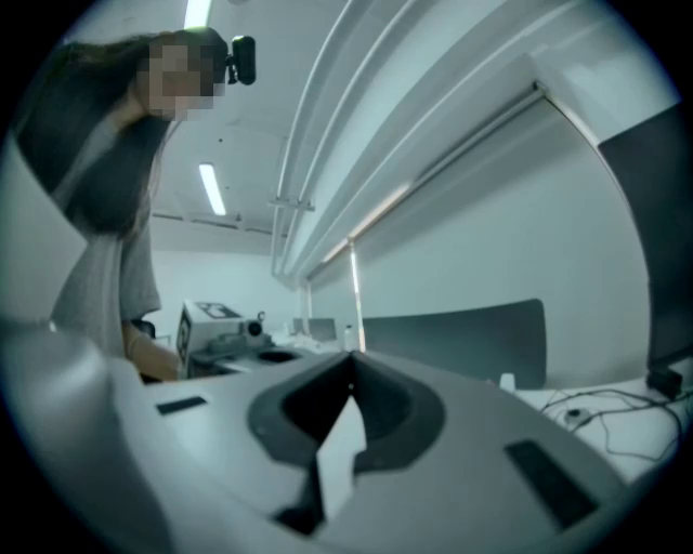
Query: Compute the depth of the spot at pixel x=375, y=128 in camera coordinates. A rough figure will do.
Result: 75 centimeters.
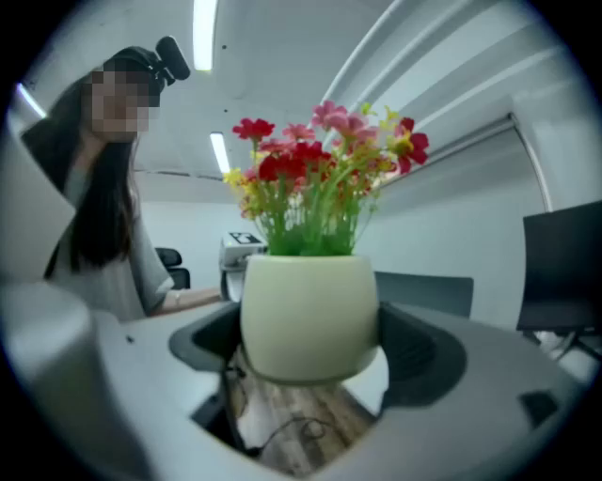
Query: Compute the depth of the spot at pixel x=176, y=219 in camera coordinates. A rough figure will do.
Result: 276 centimeters.
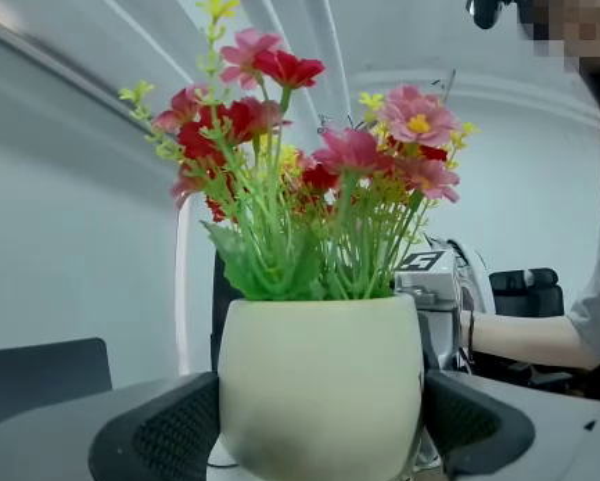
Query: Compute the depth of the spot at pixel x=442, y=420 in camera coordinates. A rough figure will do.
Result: 6 centimeters.
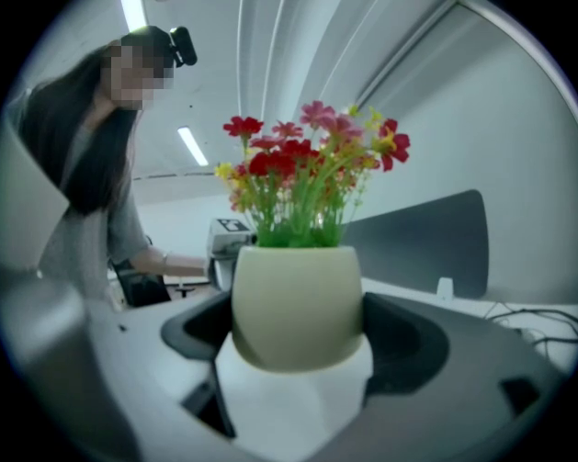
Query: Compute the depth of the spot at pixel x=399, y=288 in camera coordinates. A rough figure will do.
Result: 34 centimeters.
